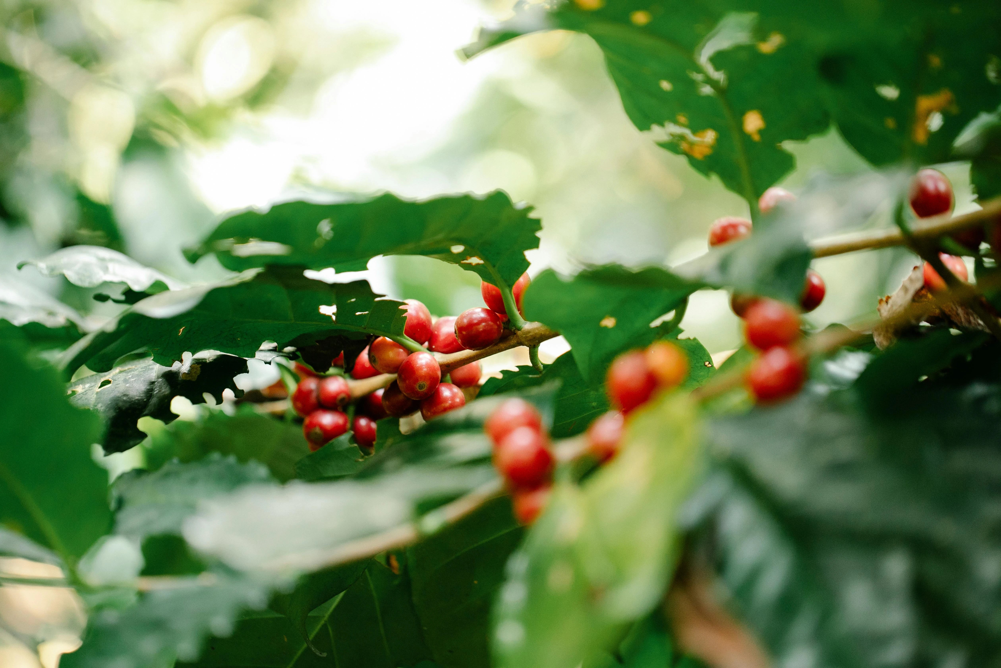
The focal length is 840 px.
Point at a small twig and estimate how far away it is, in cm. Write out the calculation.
Pixel: (464, 356)
Endpoints: (351, 391), (557, 332)
Size in the image = √((557 − 351)² + (391 − 332)²) = 214 px
True size ≈ 6.9 cm
Distance = focal length × true size ÷ size in the image = 840 × 6.9 ÷ 214 = 27.1 cm
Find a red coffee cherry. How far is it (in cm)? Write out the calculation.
Pixel: (524, 458)
Endpoints: (508, 432), (540, 484)
Size in the image = √((540 − 508)² + (484 − 432)²) = 61 px
True size ≈ 1.2 cm
Distance = focal length × true size ÷ size in the image = 840 × 1.2 ÷ 61 = 16.5 cm
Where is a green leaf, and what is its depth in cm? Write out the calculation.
Pixel: (380, 235)
Endpoints: (185, 253), (540, 226)
Size in the image = √((540 − 185)² + (253 − 226)²) = 356 px
True size ≈ 8.5 cm
Distance = focal length × true size ÷ size in the image = 840 × 8.5 ÷ 356 = 20.1 cm
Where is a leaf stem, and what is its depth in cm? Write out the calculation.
Pixel: (507, 299)
Endpoints: (489, 262), (521, 329)
Size in the image = √((521 − 489)² + (329 − 262)²) = 74 px
True size ≈ 2.3 cm
Distance = focal length × true size ÷ size in the image = 840 × 2.3 ÷ 74 = 26.1 cm
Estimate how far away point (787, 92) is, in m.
0.211
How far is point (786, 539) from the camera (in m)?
0.155
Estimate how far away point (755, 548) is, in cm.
15.6
